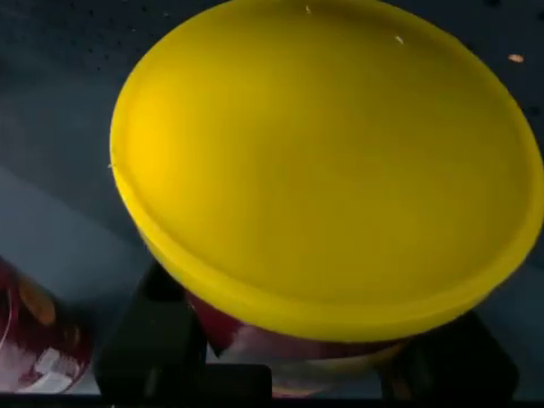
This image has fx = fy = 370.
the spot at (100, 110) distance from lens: 40.0 cm
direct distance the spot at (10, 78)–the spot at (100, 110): 13.1 cm
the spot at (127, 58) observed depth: 38.9 cm
